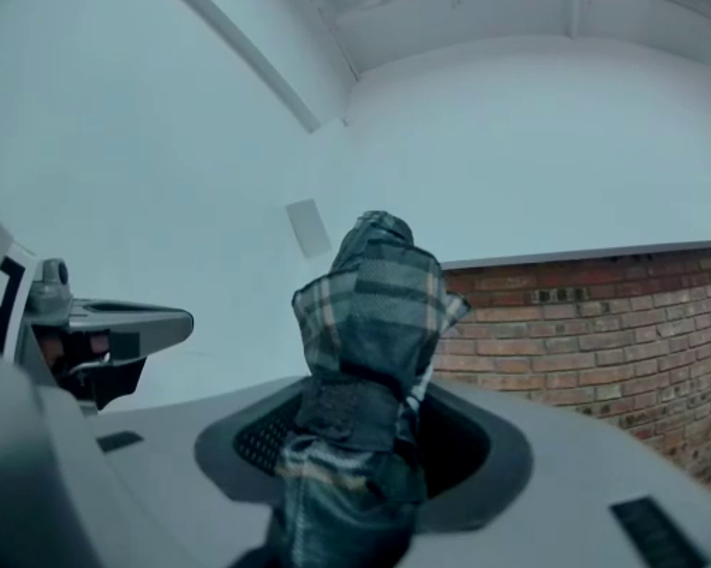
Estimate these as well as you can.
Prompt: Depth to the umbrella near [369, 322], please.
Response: The umbrella near [369, 322] sits about 79mm away.

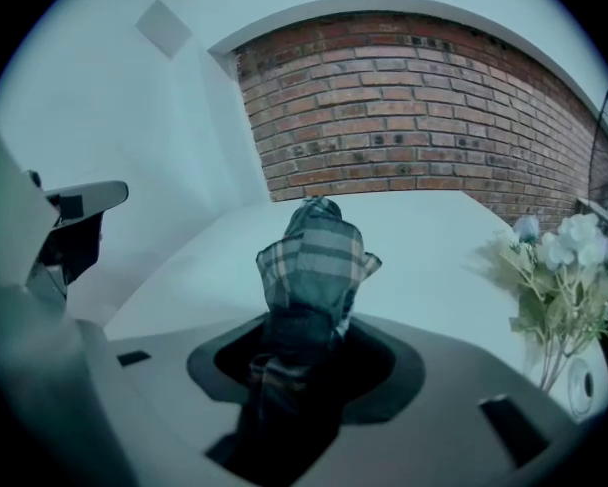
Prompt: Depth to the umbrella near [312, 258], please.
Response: The umbrella near [312, 258] sits about 74mm away.

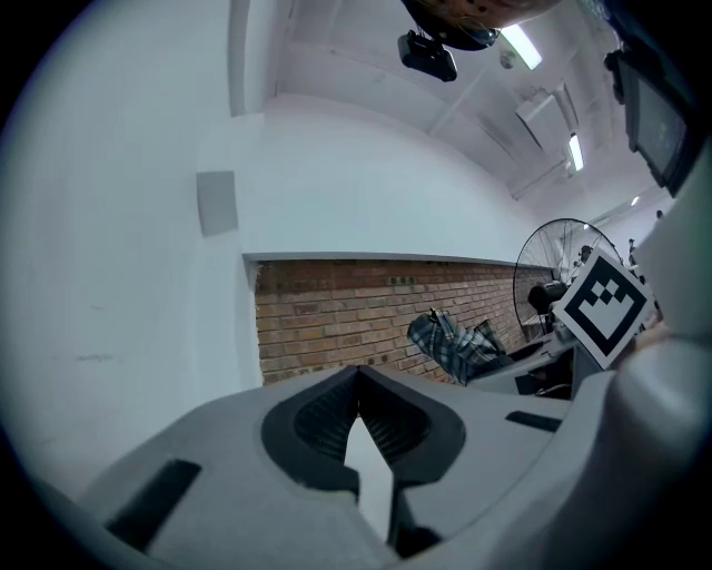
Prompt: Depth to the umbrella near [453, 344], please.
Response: The umbrella near [453, 344] sits about 175mm away.

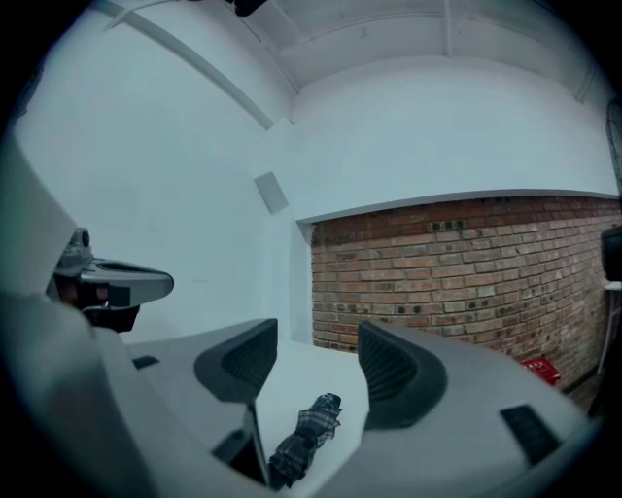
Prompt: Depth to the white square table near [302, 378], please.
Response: The white square table near [302, 378] sits about 379mm away.

